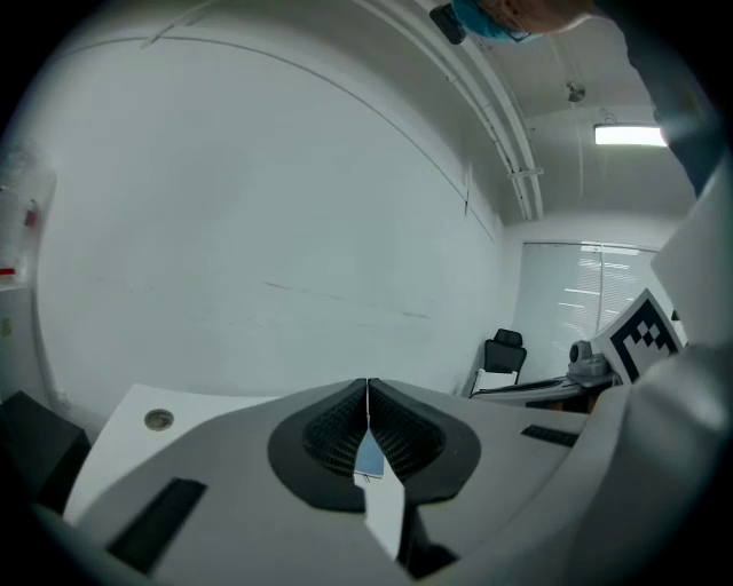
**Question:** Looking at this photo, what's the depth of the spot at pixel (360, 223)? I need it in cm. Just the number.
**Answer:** 75.0

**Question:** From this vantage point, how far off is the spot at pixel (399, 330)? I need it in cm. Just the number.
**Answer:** 96.4

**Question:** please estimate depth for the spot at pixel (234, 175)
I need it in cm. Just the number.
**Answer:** 44.2

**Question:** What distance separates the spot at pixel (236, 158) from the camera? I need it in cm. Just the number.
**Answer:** 43.1

